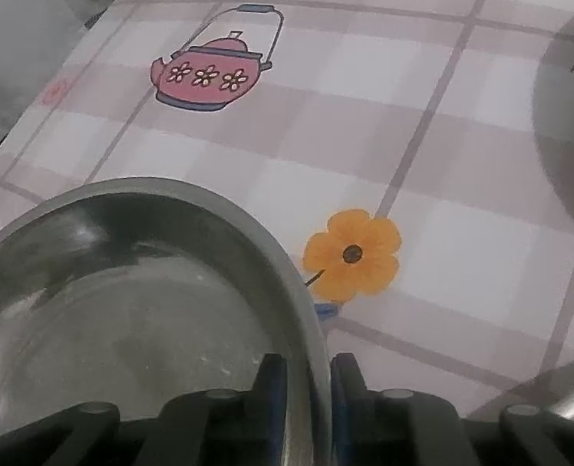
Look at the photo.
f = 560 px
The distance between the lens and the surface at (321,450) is 12.4 cm.
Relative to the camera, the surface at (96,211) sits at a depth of 20.0 cm.
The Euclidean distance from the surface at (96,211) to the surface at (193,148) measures 7.2 cm.
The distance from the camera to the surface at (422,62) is 23.7 cm.
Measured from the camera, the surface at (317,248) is 21.0 cm away.
